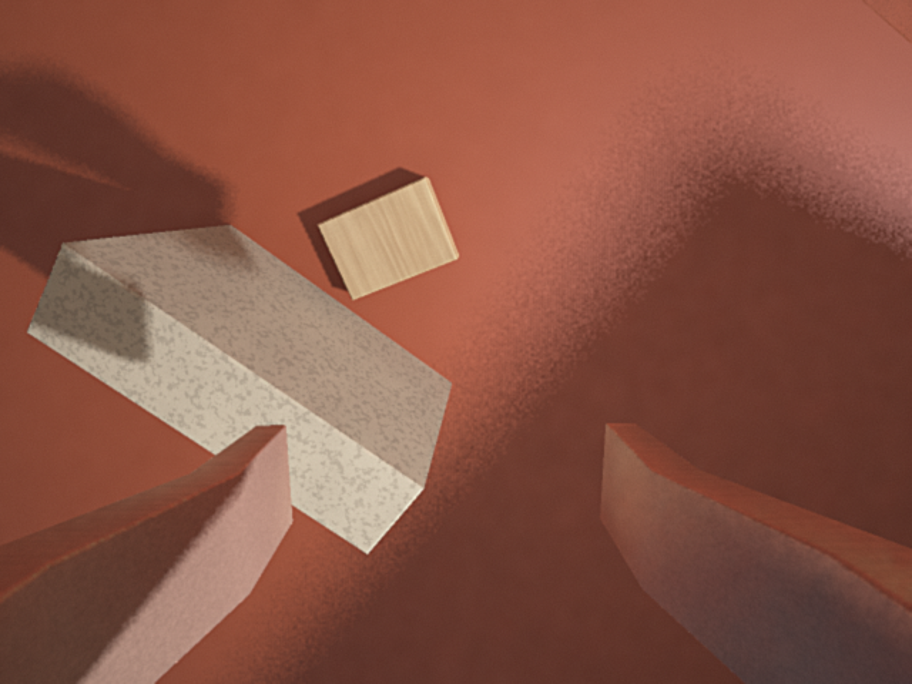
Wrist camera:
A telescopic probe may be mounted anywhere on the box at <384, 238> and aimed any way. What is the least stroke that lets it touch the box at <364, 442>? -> 0.010 metres.
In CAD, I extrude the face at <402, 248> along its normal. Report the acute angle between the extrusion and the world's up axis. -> 0 deg.
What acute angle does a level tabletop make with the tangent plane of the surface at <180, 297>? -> 90 deg.
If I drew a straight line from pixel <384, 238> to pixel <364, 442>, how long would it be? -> 0.102 metres.
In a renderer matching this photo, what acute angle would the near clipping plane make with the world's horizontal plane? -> 18 deg.
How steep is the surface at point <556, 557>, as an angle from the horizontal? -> 0 deg.
